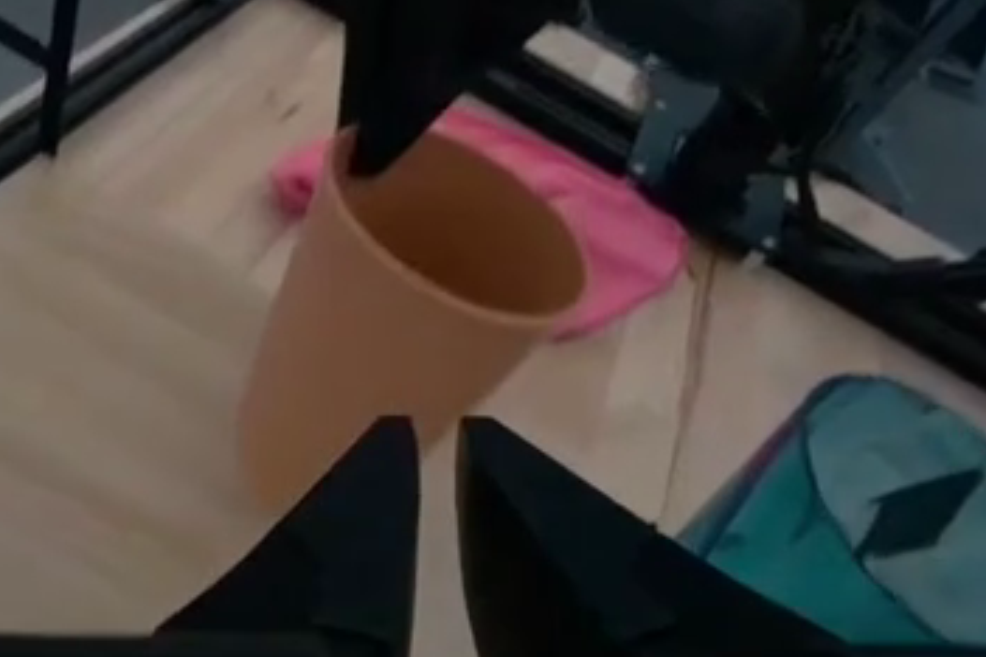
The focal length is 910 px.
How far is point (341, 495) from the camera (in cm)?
8.2
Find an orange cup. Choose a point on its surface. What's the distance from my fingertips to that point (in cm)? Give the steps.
Where the fingertips would meet: pixel (447, 471), depth ≈ 11.0 cm
Orange cup: pixel (400, 332), depth ≈ 24.8 cm
Ahead = object depth - fingertip depth = 24.8 - 11.0 = 13.8 cm
Right of the fingertips ≈ 0.0 cm
Down from the fingertips ≈ -1.3 cm
Distance = √(ahead² + right² + down²) = √(13.8² + 0.0² + (-1.3)²) = 13.9 cm
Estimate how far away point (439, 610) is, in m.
0.358
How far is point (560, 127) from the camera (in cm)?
69.3
